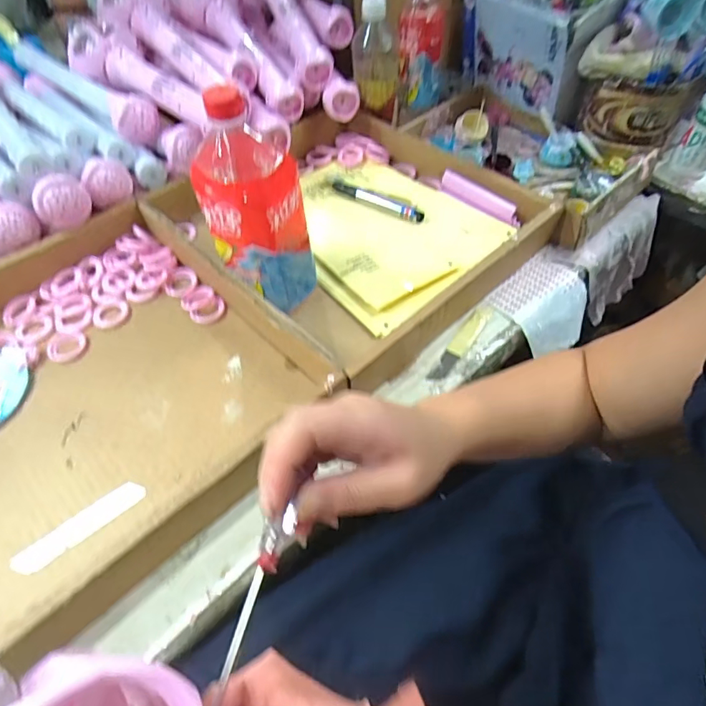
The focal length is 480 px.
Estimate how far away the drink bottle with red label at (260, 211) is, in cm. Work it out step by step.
Edges: (209, 87), (295, 309)
True size ≈ 22.5 cm
Apparent size = √((295 - 209)² + (309 - 87)²) = 238 px
Depth = focal length × true size / apparent size = 480 × 22.5 / 238 = 45.4 cm
